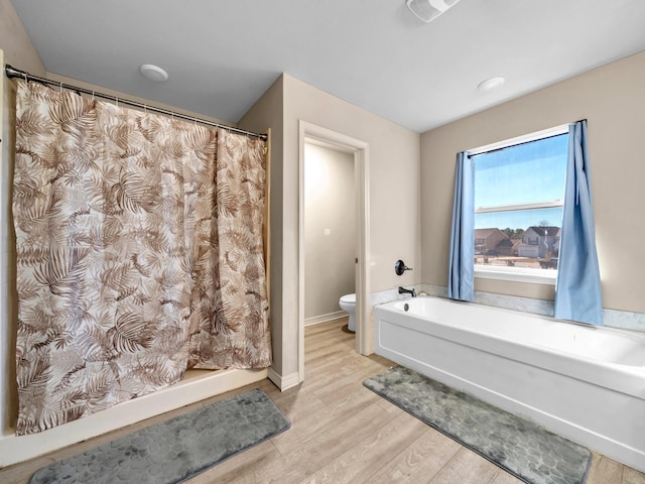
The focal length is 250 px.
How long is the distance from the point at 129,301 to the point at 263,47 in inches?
73.9

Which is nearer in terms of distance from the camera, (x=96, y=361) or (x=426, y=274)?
(x=96, y=361)

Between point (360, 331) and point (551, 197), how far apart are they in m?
2.09

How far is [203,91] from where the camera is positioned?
215cm

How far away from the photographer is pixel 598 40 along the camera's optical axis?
5.16 ft

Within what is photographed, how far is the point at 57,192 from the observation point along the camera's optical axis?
1396mm

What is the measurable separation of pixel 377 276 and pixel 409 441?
54.5 inches

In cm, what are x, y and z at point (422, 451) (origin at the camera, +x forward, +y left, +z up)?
(137, -55, -114)

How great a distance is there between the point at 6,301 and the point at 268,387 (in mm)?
1609

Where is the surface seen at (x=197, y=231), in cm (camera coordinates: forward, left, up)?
(190, 95, 8)

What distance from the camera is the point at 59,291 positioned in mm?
1387

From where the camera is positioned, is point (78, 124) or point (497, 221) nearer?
point (78, 124)

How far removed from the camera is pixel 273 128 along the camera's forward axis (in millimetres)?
2049

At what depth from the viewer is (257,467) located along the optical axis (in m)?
1.27

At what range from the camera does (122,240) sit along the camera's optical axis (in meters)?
1.60

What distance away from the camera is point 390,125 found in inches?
106

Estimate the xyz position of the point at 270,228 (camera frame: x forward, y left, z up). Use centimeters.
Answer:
(208, 43, 11)

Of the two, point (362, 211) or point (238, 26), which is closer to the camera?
point (238, 26)

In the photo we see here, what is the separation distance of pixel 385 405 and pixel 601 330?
64.7 inches

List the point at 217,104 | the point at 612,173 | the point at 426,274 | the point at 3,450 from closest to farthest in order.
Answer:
the point at 3,450
the point at 612,173
the point at 217,104
the point at 426,274

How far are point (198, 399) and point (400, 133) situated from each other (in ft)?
10.2

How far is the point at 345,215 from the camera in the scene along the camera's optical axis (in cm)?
384

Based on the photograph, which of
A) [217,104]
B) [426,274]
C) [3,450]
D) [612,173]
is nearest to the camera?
[3,450]
